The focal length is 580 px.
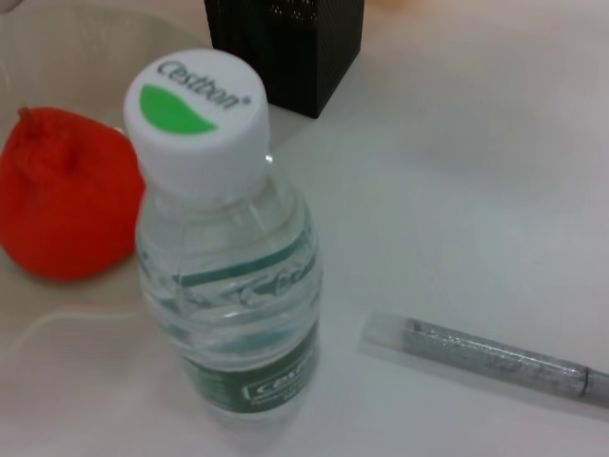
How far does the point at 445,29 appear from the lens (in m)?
0.400

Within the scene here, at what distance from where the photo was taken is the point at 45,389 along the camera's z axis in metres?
0.265

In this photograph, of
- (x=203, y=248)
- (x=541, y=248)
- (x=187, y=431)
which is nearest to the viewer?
(x=203, y=248)

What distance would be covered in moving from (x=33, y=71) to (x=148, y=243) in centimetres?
22.4

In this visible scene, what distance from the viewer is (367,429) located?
0.830 feet

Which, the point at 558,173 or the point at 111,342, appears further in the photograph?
the point at 558,173

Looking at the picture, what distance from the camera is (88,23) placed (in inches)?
12.90

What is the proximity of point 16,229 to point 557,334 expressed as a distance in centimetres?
25.8

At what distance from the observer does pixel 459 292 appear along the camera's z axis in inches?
11.37

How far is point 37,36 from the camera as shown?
327mm

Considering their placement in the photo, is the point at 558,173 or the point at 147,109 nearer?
the point at 147,109

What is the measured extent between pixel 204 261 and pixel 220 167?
3.5cm

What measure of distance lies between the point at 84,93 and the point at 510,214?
10.00 inches

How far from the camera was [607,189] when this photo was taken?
324 mm

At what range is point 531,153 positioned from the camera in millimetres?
339

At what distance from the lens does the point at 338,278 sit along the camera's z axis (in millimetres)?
293

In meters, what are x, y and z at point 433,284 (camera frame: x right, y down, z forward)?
(0.068, 0.027, 0.292)

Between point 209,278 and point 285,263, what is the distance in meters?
0.022

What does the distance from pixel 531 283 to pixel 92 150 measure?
0.736 ft

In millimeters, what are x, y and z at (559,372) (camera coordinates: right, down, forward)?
(114, 62, 256)

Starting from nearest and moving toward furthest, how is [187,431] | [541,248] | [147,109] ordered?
[147,109]
[187,431]
[541,248]

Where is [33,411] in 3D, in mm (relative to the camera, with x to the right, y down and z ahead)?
(-117, 80, 260)

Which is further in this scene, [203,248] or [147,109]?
[203,248]
